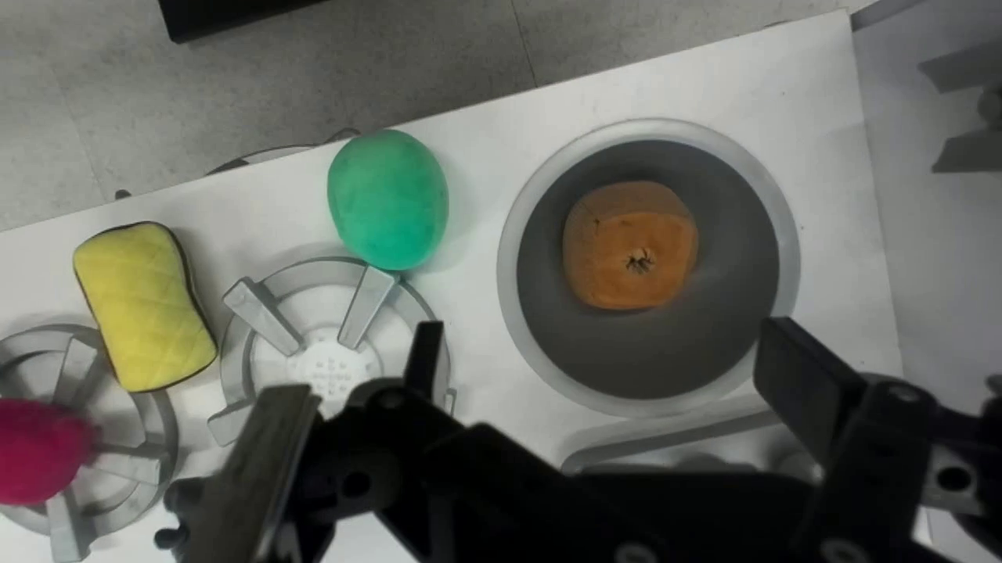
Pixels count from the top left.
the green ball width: 2.2 inches.
